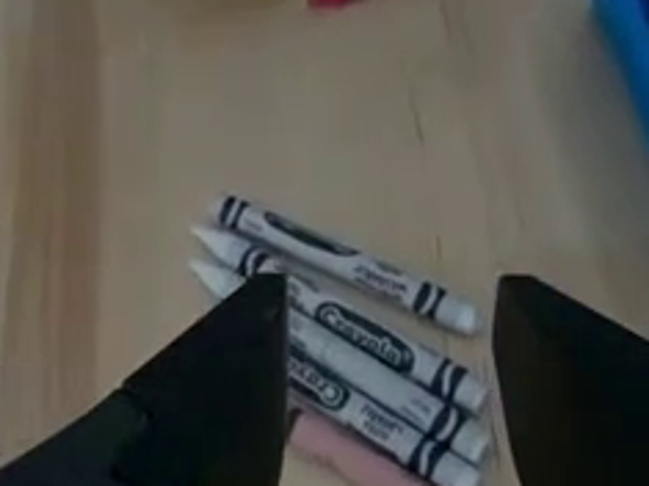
The z-distance from the camera to pixel [222, 459] is 2.6 inches.
The z-distance from the camera to pixel [37, 396] is 9.6 inches.
The z-distance from the camera to pixel [92, 343] is 9.7 inches.
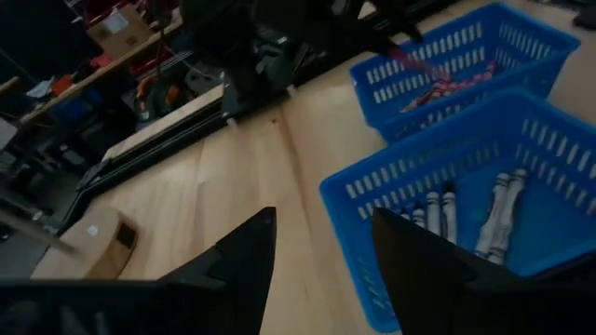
The z-distance from the camera to pixel [101, 293] is 1.3 inches.
The z-distance from the camera to pixel [397, 58] is 11.9 inches.
The z-distance from the camera to pixel [313, 30] is 9.8 inches.
